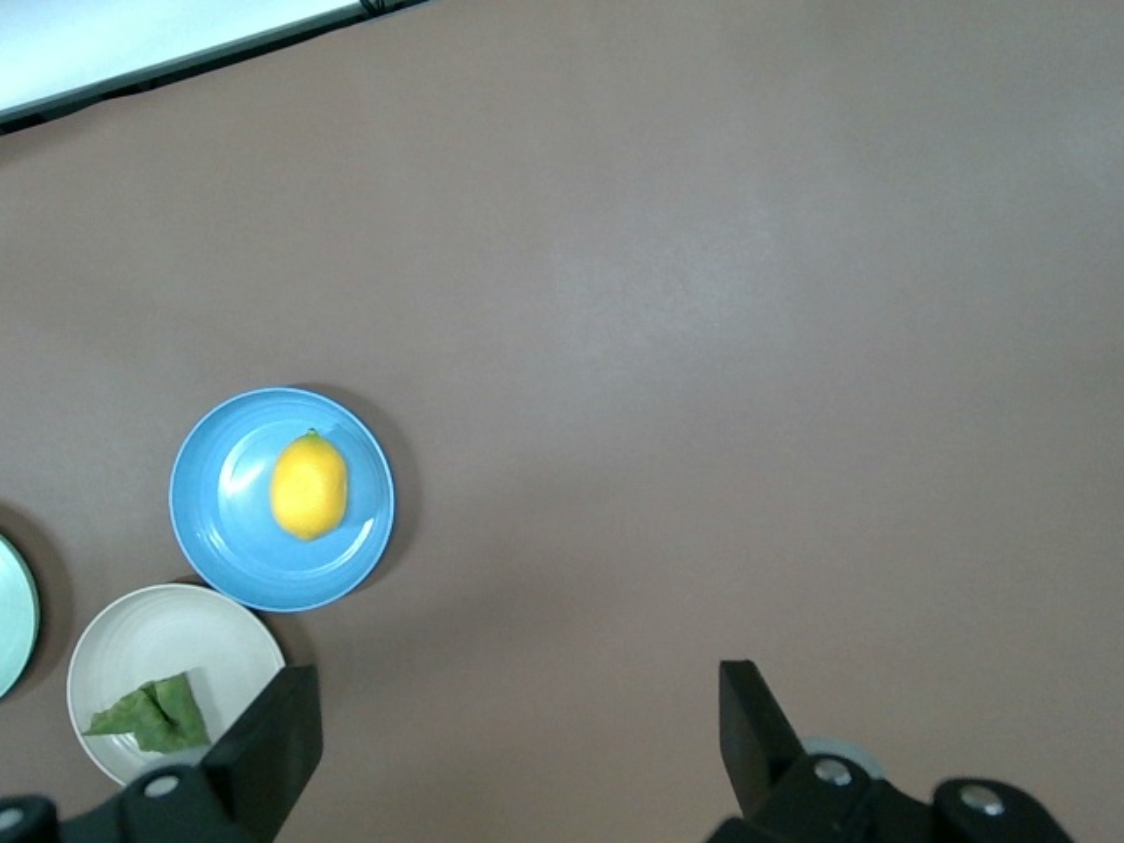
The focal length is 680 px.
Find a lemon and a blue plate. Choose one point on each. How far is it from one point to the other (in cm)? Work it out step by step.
Lemon: at (309, 473), depth ≈ 55.5 cm
Blue plate: at (232, 540), depth ≈ 60.9 cm
Offset across the image ≈ 11.1 cm
Depth offset = 60.9 - 55.5 = 5.4 cm
Straight-line distance = √(offset across the image² + depth offset²) = √(11.1² + 5.4²) = 12.3 cm
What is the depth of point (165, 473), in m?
0.62
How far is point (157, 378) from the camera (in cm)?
61.3
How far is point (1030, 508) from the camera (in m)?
0.61
